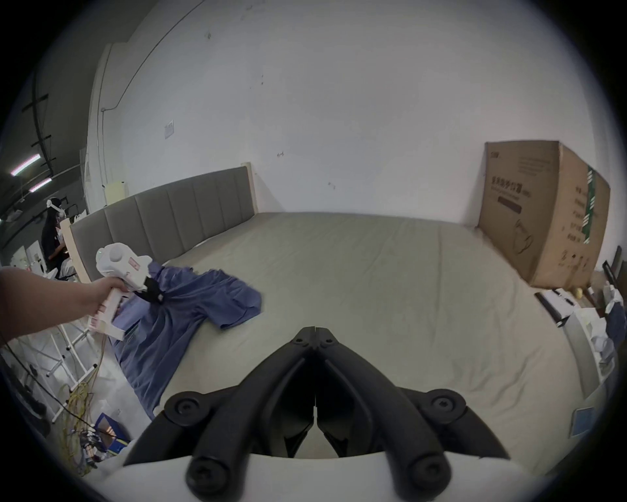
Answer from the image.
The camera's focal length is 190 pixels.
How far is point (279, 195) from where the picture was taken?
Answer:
123.8 cm
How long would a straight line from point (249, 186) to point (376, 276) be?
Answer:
109.5 cm
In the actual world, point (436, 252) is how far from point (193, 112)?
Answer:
206.9 cm
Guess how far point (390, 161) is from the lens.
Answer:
88.9 cm
